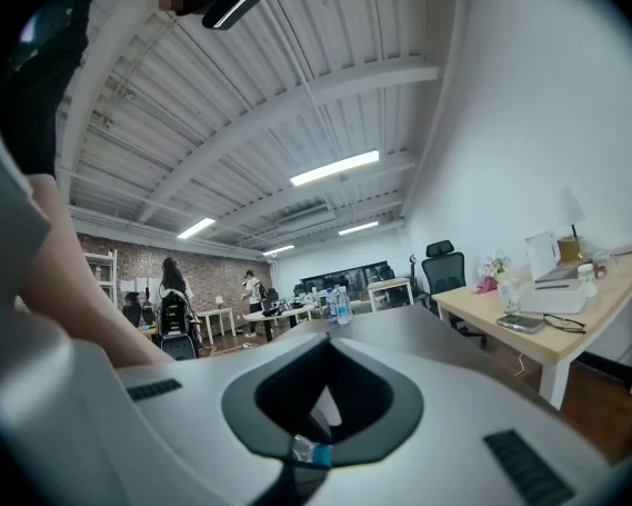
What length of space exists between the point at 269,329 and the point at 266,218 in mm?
2991

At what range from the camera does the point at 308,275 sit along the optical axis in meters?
4.95

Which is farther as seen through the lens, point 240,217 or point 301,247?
point 301,247

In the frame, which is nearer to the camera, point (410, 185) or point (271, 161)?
point (271, 161)

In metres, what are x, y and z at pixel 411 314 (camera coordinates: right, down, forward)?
(0.491, 0.322, 0.761)

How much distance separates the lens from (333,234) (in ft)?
15.29

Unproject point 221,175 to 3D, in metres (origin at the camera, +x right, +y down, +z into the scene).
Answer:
(-1.598, -1.285, 2.482)

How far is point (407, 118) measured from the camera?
1858 millimetres

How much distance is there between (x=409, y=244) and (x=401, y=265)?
24.68 inches

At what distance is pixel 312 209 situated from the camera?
3.97 m

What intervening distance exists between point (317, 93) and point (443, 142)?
1755 millimetres

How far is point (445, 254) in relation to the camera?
5.592 feet

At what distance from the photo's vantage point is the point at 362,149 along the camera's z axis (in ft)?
8.17

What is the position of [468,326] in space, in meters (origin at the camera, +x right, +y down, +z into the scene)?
(1.781, 0.892, 1.439)

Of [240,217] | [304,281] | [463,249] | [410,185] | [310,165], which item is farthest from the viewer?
[304,281]

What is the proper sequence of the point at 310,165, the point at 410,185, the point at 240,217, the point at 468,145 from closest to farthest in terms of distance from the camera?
the point at 468,145, the point at 310,165, the point at 410,185, the point at 240,217

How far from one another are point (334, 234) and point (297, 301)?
112.74 inches

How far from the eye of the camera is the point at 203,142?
5.887 feet

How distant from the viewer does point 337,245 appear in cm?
474.6

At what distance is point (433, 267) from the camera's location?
5.687 ft

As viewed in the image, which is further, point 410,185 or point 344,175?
point 410,185

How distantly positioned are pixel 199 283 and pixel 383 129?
5343 millimetres

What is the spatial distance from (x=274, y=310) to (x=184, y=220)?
3405mm
